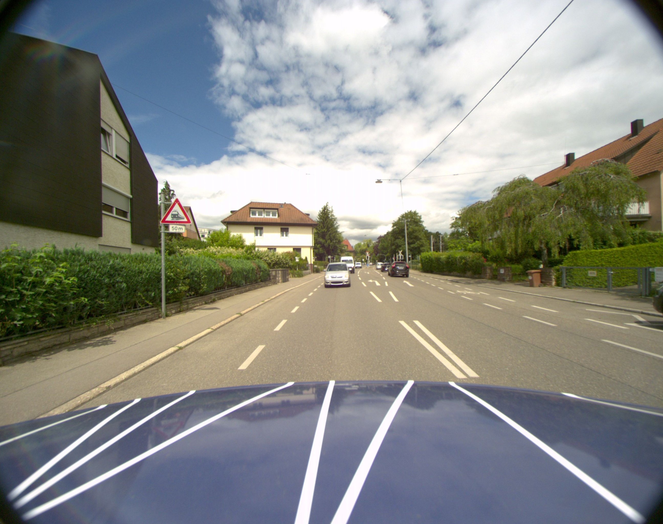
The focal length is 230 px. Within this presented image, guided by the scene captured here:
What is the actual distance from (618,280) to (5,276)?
66.8ft

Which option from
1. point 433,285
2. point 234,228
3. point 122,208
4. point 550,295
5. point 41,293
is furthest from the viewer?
point 234,228

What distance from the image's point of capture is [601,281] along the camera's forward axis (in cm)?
1133

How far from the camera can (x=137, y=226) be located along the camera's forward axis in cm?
1259

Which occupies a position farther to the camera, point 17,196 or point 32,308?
point 17,196

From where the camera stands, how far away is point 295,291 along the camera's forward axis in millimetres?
14344

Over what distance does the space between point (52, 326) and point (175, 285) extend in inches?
113

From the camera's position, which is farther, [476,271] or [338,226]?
[338,226]

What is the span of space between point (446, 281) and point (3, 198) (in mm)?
23445

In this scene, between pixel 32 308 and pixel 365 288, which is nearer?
pixel 32 308

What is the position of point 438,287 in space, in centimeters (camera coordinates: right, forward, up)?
(696, 1538, -149)

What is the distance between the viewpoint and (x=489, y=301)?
991cm

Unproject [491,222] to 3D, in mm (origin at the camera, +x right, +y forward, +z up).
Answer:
(9918, 14575, 2653)

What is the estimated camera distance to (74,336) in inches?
174

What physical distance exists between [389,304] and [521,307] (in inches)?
188

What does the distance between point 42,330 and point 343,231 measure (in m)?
60.8

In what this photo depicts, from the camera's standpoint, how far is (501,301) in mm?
9922

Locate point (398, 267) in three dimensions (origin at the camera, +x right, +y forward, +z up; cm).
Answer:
(655, 2325, -29)

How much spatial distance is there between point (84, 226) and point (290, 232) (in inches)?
936

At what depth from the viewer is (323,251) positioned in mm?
57283

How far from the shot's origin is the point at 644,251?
37.3ft

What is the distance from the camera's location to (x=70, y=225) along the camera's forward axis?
332 inches

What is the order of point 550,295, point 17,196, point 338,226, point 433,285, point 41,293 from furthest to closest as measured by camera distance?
point 338,226
point 433,285
point 550,295
point 17,196
point 41,293
